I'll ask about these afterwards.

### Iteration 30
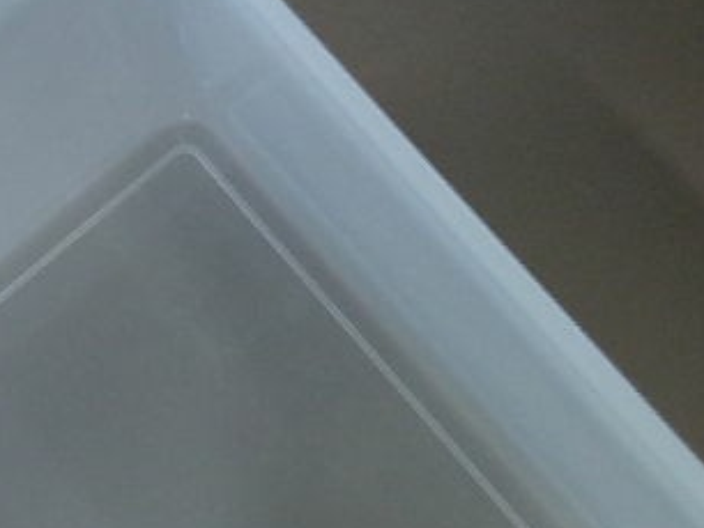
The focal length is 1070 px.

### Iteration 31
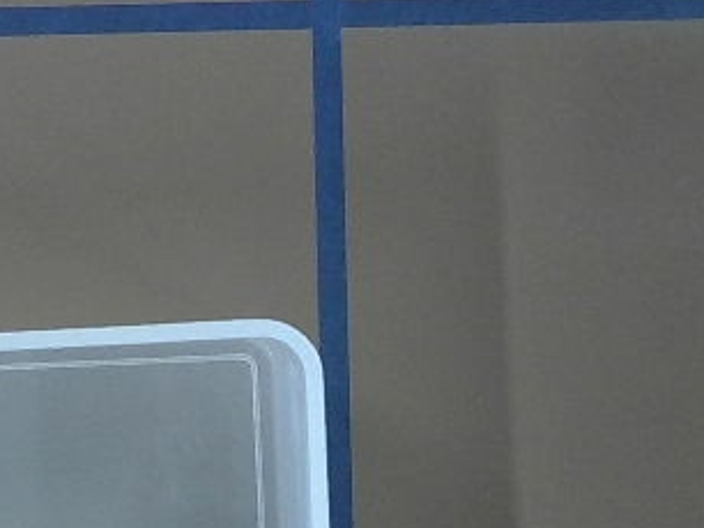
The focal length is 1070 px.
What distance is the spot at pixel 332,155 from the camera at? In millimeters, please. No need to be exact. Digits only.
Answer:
362
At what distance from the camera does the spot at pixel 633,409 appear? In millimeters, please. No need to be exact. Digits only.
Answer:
371
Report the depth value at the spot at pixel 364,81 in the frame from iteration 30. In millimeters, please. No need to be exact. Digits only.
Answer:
272
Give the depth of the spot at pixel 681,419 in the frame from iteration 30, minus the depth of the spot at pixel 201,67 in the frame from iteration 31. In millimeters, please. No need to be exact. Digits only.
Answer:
-96
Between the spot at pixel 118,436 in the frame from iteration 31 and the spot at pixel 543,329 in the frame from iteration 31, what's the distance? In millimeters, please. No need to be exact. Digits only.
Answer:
147
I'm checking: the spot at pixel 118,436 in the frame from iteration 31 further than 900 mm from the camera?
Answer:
nope
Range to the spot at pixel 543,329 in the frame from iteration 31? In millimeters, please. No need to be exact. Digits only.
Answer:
368
